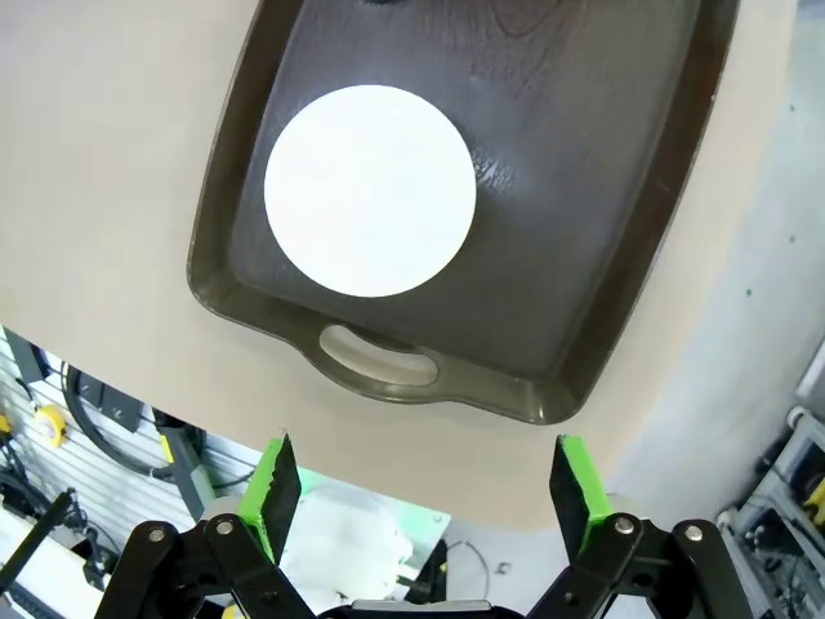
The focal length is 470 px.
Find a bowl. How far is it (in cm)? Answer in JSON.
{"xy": [370, 190], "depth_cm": 23.4}
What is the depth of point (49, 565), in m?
0.64
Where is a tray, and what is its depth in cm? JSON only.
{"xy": [606, 194], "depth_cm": 27.7}
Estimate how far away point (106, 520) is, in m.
0.65
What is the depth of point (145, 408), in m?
0.54
